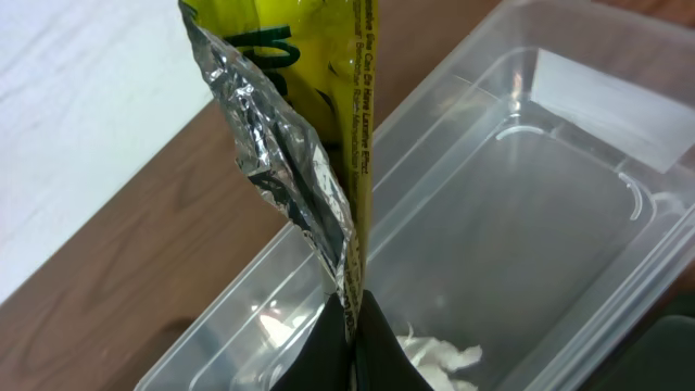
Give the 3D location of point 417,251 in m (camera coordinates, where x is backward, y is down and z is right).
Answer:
(-0.257, 0.042, 0.053)

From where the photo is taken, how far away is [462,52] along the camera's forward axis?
18.8 centimetres

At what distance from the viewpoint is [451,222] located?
25.6 cm

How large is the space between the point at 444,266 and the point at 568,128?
12.9 centimetres

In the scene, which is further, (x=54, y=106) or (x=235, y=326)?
(x=54, y=106)

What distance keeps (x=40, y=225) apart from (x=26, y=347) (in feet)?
0.425

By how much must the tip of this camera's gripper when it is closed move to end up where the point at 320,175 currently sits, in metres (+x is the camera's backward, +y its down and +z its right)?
(0.016, -0.039, -0.005)

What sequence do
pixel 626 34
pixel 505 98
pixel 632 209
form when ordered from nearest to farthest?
pixel 626 34
pixel 632 209
pixel 505 98

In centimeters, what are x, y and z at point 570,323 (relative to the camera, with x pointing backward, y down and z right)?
(-20.6, 7.6, 13.4)

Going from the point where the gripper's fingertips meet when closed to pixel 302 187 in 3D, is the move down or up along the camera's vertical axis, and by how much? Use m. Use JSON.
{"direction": "up", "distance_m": 0.036}

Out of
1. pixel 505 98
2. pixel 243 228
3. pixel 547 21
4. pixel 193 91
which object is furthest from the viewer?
pixel 193 91

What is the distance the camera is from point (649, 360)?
18.7 cm

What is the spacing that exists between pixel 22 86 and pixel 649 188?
48.7cm

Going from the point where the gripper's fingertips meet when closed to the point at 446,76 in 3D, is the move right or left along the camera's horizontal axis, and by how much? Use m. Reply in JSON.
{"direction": "right", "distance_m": 0.056}

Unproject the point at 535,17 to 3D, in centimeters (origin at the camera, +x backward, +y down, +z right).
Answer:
(-18.7, -9.4, 10.2)

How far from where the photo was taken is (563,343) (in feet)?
0.670

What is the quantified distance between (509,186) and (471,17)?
0.172 metres

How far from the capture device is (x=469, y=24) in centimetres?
31.9

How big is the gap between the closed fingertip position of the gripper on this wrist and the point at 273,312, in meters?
0.150

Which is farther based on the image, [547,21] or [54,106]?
[54,106]

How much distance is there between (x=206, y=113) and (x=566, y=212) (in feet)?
1.226

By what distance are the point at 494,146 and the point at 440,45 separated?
0.390ft

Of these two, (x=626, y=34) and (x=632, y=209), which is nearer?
(x=626, y=34)

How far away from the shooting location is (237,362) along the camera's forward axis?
24.1 cm

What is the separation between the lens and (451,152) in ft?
0.872

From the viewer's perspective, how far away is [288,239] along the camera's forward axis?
0.188 m

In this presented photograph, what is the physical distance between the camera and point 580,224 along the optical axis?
0.224 m
